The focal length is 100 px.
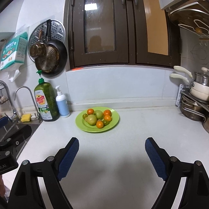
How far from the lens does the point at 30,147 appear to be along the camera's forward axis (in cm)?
33.5

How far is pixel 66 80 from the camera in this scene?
0.550 metres

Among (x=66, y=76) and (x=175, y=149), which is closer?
(x=175, y=149)

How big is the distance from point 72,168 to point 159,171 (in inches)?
11.64

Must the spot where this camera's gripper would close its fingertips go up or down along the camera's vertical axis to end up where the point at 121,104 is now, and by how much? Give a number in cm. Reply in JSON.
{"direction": "up", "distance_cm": 4.5}

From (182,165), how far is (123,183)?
0.232 m

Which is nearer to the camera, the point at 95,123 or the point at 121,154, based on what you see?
the point at 121,154

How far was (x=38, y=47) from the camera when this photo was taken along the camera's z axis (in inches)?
14.60

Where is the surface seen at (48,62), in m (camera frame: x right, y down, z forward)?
(-0.313, -0.235, 0.456)

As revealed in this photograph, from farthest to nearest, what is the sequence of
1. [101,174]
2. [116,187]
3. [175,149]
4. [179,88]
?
1. [179,88]
2. [175,149]
3. [101,174]
4. [116,187]

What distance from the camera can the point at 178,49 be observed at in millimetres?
479

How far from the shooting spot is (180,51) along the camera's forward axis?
47.8 cm

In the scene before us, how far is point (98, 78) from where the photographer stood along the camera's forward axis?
546 millimetres

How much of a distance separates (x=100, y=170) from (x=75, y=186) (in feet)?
0.313

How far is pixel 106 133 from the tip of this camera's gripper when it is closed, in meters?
0.304

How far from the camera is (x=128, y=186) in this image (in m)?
0.199

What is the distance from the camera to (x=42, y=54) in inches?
16.42

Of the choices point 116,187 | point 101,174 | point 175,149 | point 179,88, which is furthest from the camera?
point 179,88

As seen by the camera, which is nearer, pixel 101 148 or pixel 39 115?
pixel 101 148

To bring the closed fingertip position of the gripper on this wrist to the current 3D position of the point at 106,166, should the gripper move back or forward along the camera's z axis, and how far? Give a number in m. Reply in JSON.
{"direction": "forward", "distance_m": 0.147}

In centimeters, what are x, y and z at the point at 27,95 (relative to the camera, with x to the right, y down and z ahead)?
(-59.1, -7.8, 59.0)

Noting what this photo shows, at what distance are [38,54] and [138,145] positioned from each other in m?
0.657

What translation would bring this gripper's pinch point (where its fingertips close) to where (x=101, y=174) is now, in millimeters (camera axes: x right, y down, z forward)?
(-22, 166, 119)

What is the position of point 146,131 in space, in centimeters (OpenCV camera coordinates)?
(18.4, 12.0, 40.0)

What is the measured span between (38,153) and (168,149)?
530 millimetres

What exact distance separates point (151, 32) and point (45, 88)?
28.50 inches

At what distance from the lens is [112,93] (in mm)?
584
